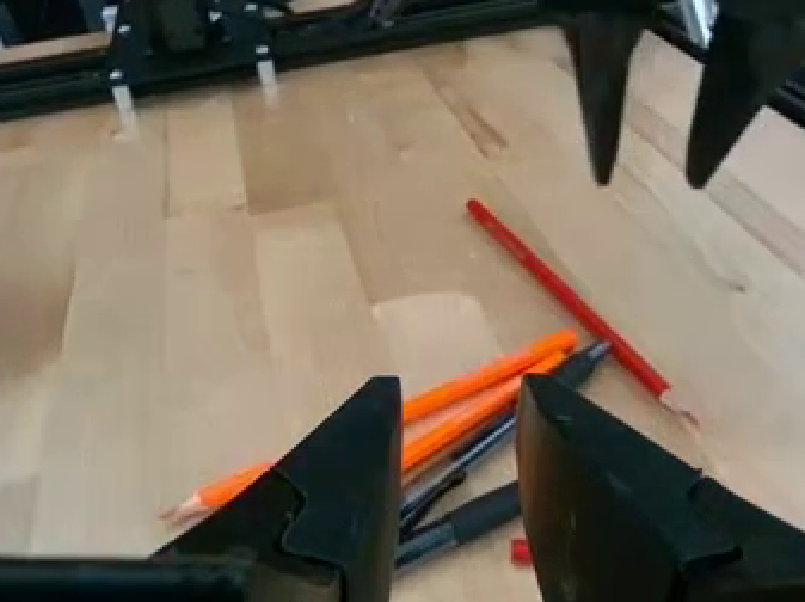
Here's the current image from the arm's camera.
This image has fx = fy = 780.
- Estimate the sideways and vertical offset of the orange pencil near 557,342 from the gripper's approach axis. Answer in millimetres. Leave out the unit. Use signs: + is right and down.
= [56, 77]
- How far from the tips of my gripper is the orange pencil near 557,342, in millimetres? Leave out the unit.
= 212
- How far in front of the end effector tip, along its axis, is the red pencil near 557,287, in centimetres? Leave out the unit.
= 22.6
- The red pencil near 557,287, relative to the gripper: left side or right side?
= right
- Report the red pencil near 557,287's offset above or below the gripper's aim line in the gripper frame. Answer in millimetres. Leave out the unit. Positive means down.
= 68
